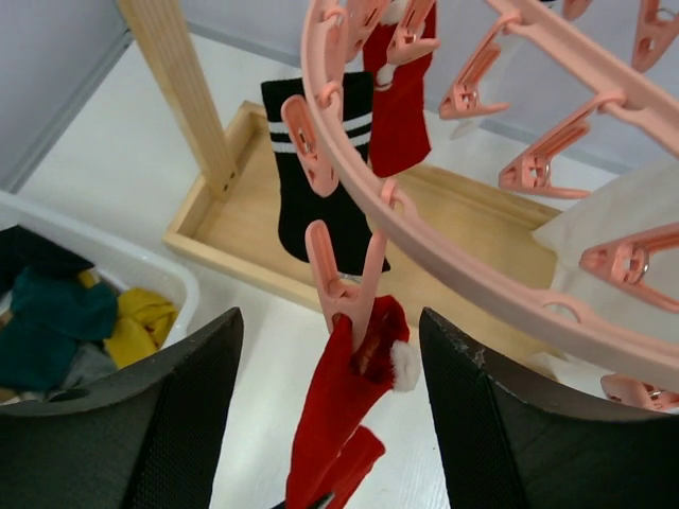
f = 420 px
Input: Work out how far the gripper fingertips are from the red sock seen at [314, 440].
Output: 0.095 m
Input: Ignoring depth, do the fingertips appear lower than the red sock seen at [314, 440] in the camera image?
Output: no
